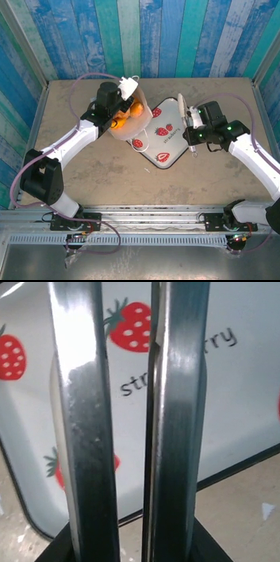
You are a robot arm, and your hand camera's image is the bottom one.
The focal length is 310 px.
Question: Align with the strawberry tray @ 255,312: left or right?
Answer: right

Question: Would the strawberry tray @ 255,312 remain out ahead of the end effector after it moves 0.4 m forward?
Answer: no

